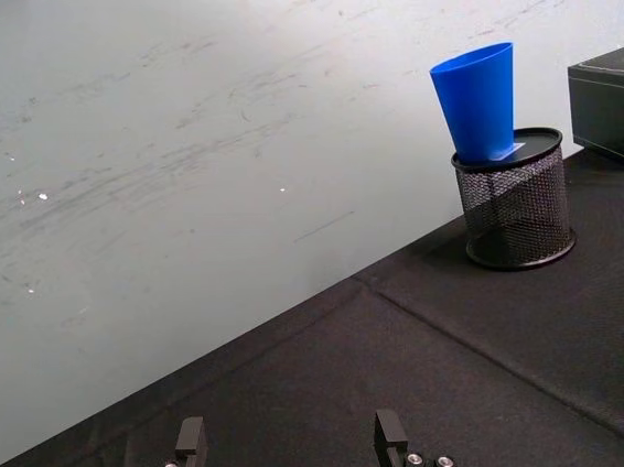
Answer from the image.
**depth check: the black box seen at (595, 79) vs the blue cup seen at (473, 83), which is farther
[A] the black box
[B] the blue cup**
A

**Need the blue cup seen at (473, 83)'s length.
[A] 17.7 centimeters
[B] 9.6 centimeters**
B

